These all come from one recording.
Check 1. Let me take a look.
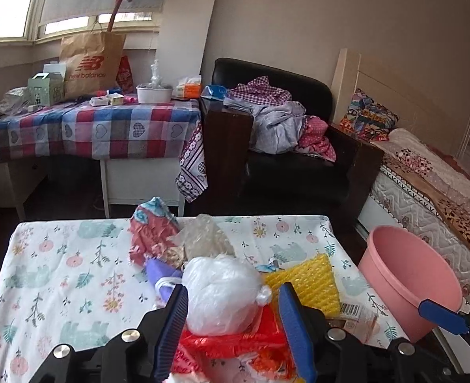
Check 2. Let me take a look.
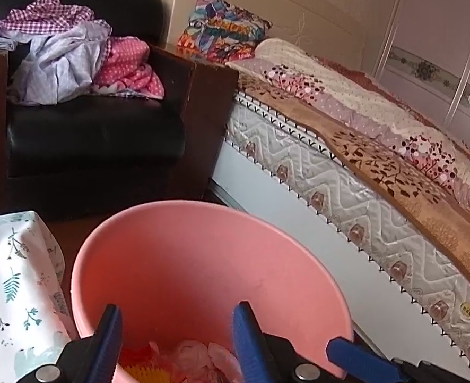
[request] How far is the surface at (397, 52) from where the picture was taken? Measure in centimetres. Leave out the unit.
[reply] 266.8
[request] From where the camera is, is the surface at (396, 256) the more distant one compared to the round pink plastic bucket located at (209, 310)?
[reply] Yes
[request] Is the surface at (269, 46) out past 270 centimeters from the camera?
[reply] No
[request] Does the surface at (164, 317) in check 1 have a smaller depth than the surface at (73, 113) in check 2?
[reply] Yes
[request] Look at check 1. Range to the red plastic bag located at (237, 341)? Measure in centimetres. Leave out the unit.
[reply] 14.6
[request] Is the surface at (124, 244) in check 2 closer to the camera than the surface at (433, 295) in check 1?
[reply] Yes
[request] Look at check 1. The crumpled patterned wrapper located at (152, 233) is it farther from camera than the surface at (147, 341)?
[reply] Yes
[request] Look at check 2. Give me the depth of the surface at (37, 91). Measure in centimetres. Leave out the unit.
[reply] 76.6
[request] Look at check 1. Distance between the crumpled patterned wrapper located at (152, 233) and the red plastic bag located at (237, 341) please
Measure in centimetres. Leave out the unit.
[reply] 17.1
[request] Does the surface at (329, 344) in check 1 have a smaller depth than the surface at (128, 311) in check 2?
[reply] Yes
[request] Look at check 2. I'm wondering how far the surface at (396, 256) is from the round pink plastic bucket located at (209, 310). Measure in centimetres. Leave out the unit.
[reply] 58.7
